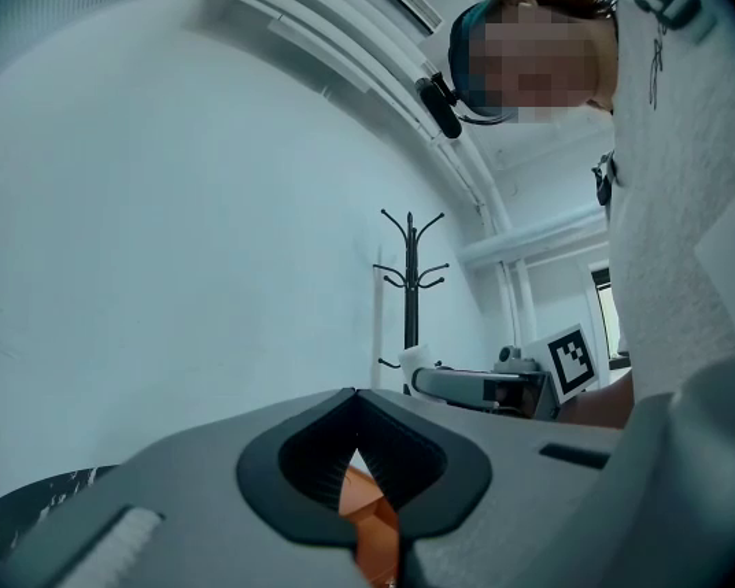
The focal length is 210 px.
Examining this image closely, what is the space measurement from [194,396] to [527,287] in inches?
90.06

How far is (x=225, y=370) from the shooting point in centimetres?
50.4

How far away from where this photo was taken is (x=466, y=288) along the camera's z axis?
1.88 meters

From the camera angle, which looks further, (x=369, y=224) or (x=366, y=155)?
(x=366, y=155)

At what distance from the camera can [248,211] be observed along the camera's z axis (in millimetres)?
643

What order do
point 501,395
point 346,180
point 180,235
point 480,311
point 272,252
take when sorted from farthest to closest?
point 480,311
point 346,180
point 272,252
point 180,235
point 501,395

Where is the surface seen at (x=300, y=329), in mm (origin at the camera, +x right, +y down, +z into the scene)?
(-233, 126, 699)

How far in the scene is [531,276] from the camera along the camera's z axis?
171.3 centimetres

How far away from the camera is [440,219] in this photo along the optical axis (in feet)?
6.02

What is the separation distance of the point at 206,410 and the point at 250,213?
652mm

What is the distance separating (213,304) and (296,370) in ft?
1.12

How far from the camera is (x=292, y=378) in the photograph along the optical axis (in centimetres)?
63.8

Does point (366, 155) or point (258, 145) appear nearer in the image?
point (258, 145)

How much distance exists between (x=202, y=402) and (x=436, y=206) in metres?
2.13

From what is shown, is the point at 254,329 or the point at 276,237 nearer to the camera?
the point at 254,329

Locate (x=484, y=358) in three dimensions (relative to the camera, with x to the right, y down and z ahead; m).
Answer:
(1.173, 0.645, 1.883)

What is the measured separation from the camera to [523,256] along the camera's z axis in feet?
5.48

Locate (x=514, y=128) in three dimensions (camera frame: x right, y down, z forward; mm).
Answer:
(1679, -1848, 1667)

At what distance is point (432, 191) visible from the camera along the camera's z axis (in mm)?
1894

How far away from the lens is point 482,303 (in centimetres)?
208.7

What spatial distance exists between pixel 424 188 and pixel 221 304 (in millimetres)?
1855

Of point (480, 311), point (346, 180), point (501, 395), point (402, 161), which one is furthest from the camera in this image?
point (480, 311)

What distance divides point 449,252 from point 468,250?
276 millimetres
